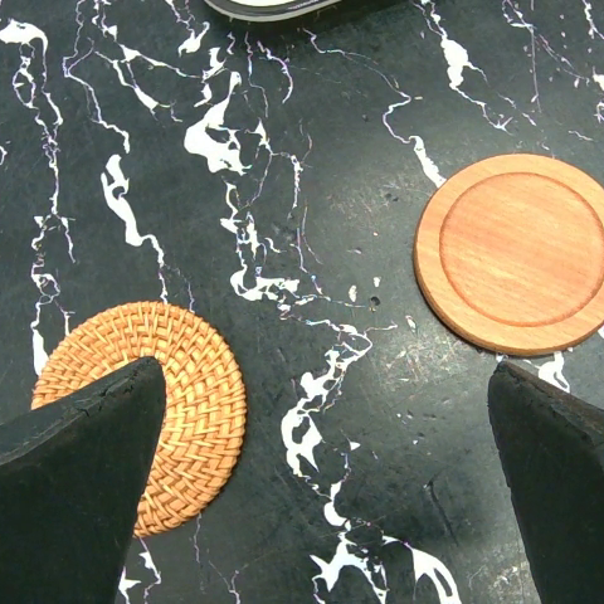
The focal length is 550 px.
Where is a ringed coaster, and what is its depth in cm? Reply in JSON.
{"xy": [522, 248], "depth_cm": 23.0}
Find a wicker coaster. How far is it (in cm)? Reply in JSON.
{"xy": [137, 330], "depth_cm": 24.0}
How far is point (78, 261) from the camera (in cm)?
25.9
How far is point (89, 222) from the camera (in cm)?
26.4
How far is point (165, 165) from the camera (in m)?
0.267
